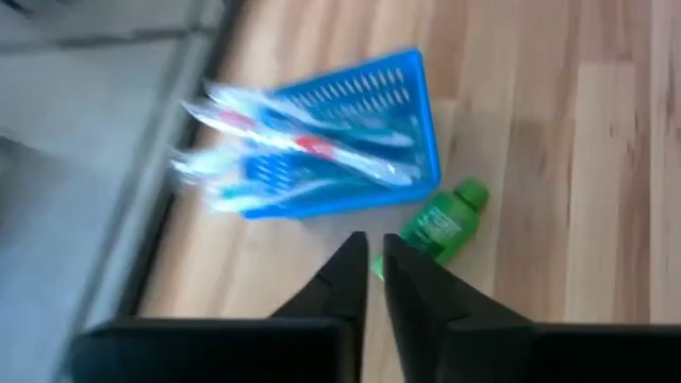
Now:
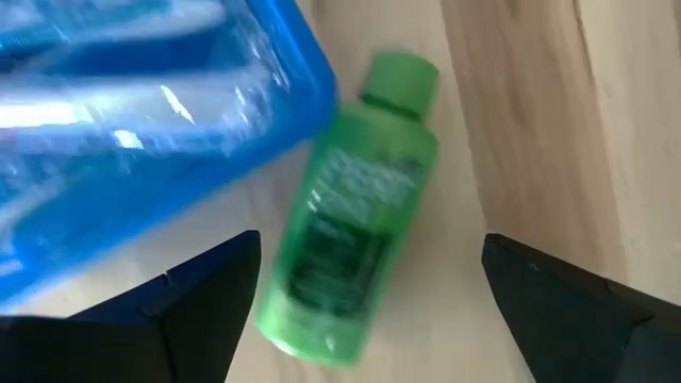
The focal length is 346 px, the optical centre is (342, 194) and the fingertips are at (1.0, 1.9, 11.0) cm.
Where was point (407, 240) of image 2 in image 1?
[453, 254]
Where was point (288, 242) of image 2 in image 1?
[404, 233]
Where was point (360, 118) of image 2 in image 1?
[449, 198]
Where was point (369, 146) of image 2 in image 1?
[449, 210]
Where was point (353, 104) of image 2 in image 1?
[450, 193]
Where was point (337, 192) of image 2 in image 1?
[429, 222]
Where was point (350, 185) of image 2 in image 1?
[435, 221]
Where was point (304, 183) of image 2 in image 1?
[419, 213]
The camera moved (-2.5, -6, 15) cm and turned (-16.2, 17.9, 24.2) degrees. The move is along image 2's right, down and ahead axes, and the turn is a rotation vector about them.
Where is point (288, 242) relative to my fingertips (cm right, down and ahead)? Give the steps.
Match in image 1: (404, 233)
Lens distortion: small
Without the rotation = (404, 233) rotated by (16.2, -17.9, -24.2) degrees = (287, 130)
Parallax in y = 130 - 242 = -112 px
Pixels from centre = 130 - 194 = -64 px
Depth = (focal length × move down - pixels from centre × move ahead) / parallax = (346 × (-6) - (-64) × 15) / (-112) = (-2076 - (-960)) / (-112) = -1116 / (-112) = 10.0 cm
Right of the camera = (x - centre x) × depth / focal length = (288 - 342) × 10.0 / 346 = -1.6 cm
Down from the camera = (y - centre y) × depth / focal length = (242 - 194) × 10.0 / 346 = 1.4 cm
Offset = (right, down, depth) - fingertips = (-1.6, 1.4, 10.0) - (1.0, 1.9, 11.0) = (-2.6, -0.5, -1.0) cm
Between the fingers? maybe
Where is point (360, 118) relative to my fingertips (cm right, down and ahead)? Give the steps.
Match in image 1: (449, 198)
Lens distortion: small
Without the rotation = (449, 198) rotated by (16.2, -17.9, -24.2) degrees = (314, 79)
Parallax in x = 314 - 360 = -46 px
Pixels from centre = 314 - 342 = -28 px
Depth = (focal length × move right - pixels from centre × move ahead) / parallax = (346 × (-2.5) - (-28) × 15) / (-46) = (-865 - (-420)) / (-46) = -445 / (-46) = 9.7 cm
Right of the camera = (x - centre x) × depth / focal length = (360 - 342) × 9.7 / 346 = 0.5 cm
Down from the camera = (y - centre y) × depth / focal length = (118 - 194) × 9.7 / 346 = -2.1 cm
Offset = (right, down, depth) - fingertips = (0.5, -2.1, 9.7) - (1.0, 1.9, 11.0) = (-0.5, -4.0, -1.3) cm
Between the fingers? no
